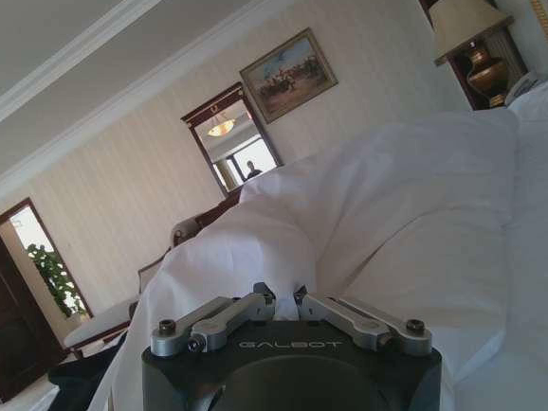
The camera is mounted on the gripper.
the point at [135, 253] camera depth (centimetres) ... 433.3
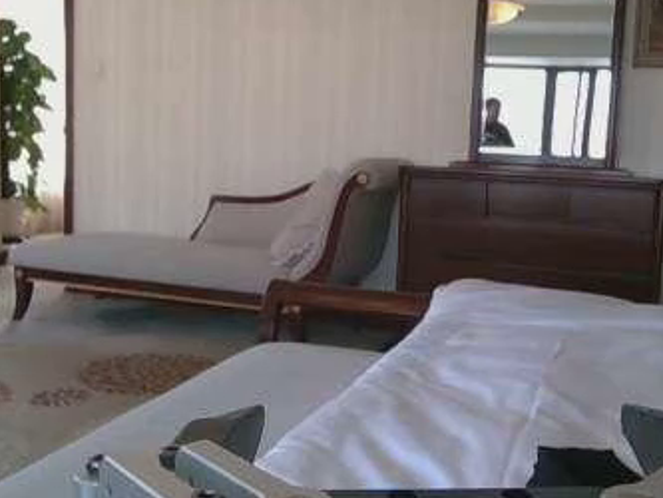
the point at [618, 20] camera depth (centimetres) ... 351.6
